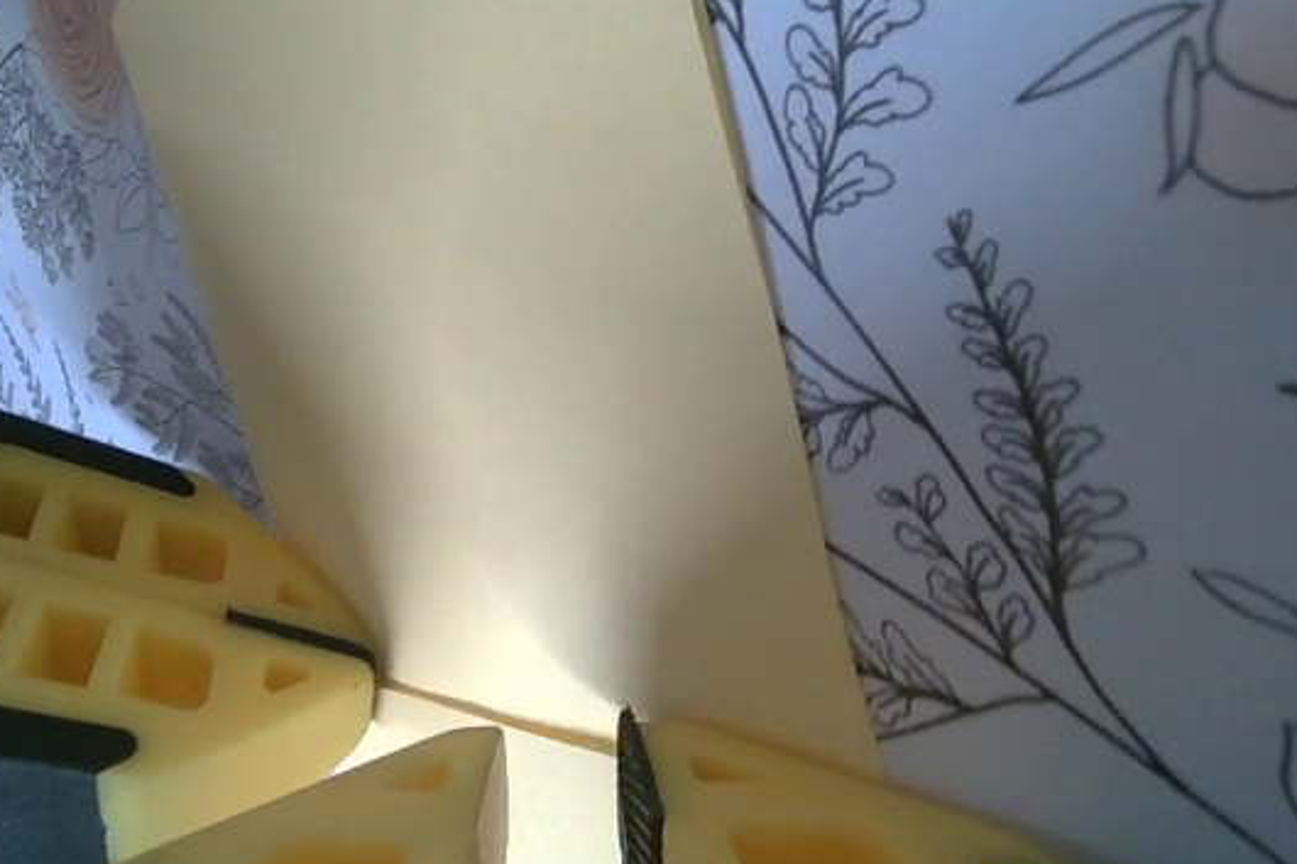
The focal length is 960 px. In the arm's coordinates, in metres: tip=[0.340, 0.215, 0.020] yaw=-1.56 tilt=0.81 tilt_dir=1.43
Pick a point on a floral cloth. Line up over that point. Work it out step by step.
Floral cloth: pixel (1026, 50)
Spot straight below the gripper: (627, 728)
Gap right in the picture ≈ 0.032 m
Gap up in the picture ≈ 0.065 m
Picture right, in the arm's axes = (cos(yaw), sin(yaw)) = (cos(-1.56), sin(-1.56)) = (0.011, -1.000)
Picture up, in the arm's axes = (-sin(yaw), cos(yaw)) = (1.000, 0.011)
Move = gap right × picture right + gap up × picture up = 0.032 × (0.011, -1.000) + 0.065 × (1.000, 0.011) = (0.065, -0.031) m
New position = tip + move = (0.340, 0.215) + (0.065, -0.031) = (0.405, 0.184) m
Length of the move = √(0.065² + (-0.031)²) = 0.072 m
Lined up before moving (within 0.02 m)? 0.072 ≥ 0.02, so no
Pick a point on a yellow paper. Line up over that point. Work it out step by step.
Yellow paper: pixel (417, 59)
Spot straight below the gripper: (627, 728)
Gap right in the picture ≈ -0.026 m
Gap up in the picture ≈ 0.065 m
Picture right, in the arm's axes = (cos(yaw), sin(yaw)) = (cos(-1.56), sin(-1.56)) = (0.011, -1.000)
Picture up, in the arm's axes = (-sin(yaw), cos(yaw)) = (1.000, 0.011)
Move = gap right × picture right + gap up × picture up = -0.026 × (0.011, -1.000) + 0.065 × (1.000, 0.011) = (0.065, 0.027) m
New position = tip + move = (0.340, 0.215) + (0.065, 0.027) = (0.405, 0.242) m
Length of the move = √(0.065² + 0.027²) = 0.070 m
Lined up before moving (within 0.02 m)? 0.070 ≥ 0.02, so no
